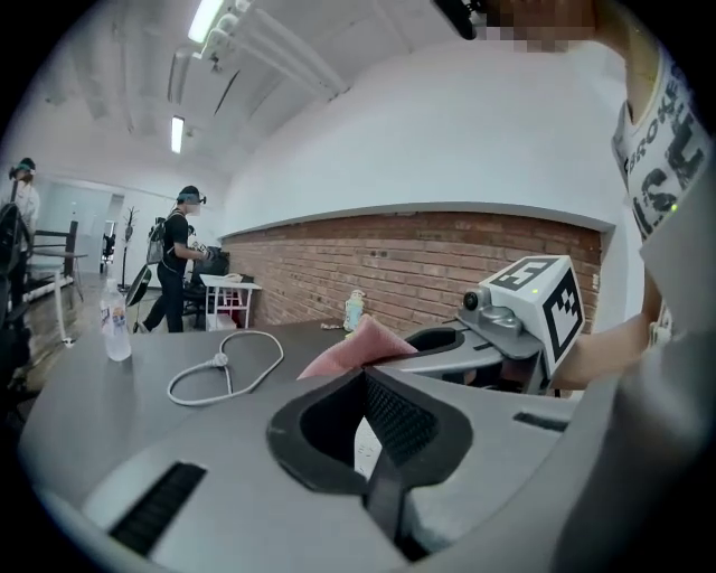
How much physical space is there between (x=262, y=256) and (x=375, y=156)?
1.695 metres

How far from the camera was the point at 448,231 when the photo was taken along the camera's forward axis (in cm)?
74.1

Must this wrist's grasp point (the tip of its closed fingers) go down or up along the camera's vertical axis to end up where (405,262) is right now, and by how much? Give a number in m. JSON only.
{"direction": "up", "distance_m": 0.167}

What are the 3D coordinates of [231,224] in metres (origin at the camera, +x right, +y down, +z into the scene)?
(-2.411, -1.129, 2.663)

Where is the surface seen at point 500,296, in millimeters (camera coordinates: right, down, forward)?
(122, 10, 120)

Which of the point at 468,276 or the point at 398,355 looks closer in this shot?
the point at 398,355

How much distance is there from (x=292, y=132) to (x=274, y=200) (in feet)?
3.346

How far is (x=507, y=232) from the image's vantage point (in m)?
0.583

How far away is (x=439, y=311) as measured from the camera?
754 mm

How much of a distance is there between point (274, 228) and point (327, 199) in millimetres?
1020

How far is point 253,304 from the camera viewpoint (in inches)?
76.32

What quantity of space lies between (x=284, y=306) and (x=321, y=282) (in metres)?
0.551

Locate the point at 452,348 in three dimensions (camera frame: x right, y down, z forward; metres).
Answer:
(0.072, 0.050, 0.116)

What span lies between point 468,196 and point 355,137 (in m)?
0.907

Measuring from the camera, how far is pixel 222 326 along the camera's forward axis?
1.640 m

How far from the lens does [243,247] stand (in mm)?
2411

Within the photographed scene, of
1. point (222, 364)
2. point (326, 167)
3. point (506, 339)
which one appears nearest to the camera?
point (506, 339)

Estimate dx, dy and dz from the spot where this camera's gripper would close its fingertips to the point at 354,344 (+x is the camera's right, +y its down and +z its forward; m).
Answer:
(-0.011, -0.010, 0.007)

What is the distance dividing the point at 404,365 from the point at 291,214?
1498mm

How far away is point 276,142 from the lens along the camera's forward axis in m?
1.858

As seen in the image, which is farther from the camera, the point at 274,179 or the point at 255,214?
the point at 255,214

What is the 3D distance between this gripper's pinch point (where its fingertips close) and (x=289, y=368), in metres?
0.455

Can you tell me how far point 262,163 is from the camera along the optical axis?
6.702 ft

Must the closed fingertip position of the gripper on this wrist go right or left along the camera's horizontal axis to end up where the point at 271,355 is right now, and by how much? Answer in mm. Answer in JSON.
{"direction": "left", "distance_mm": 299}

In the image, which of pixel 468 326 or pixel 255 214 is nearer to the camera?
pixel 468 326

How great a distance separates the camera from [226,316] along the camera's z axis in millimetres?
1940

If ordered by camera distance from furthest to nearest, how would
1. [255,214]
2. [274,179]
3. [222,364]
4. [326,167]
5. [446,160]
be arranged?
[255,214]
[274,179]
[326,167]
[446,160]
[222,364]
